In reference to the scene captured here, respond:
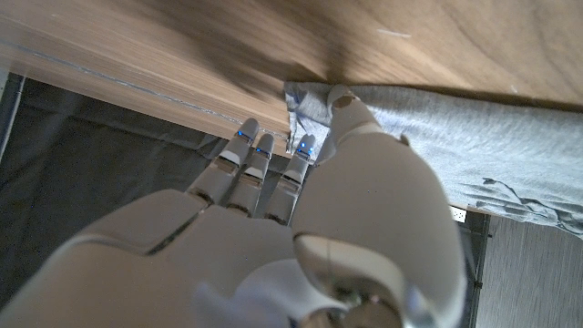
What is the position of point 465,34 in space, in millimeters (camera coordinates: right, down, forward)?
(67, -47, 76)

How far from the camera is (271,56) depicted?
0.401ft

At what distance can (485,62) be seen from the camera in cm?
8.7

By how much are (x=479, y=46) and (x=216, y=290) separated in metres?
0.124

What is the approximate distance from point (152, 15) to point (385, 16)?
121 mm

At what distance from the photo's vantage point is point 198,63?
0.154 m

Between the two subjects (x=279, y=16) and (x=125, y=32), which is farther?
(x=125, y=32)

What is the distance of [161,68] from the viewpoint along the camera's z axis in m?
0.183

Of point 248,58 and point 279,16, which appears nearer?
point 279,16

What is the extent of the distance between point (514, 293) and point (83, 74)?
2.432m

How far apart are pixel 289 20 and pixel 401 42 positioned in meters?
0.050

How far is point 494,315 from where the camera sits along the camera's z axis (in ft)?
4.921

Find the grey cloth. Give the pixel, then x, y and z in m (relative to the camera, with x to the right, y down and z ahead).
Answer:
(474, 137), at (0.113, -0.018, 0.123)

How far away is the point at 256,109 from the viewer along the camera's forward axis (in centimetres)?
23.0

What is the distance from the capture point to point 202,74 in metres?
0.172

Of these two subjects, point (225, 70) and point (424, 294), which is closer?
point (424, 294)

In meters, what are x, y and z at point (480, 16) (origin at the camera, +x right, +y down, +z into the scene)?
(0.066, -0.048, 0.069)

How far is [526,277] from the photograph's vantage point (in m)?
1.427
